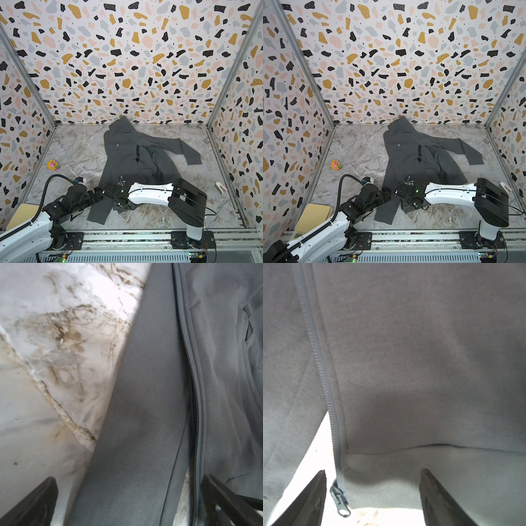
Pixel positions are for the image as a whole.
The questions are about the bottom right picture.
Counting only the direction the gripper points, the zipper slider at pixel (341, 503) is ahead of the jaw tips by 1.0cm.
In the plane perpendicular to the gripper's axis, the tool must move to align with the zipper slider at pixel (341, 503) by 2.6cm to the left and 4.6cm down.
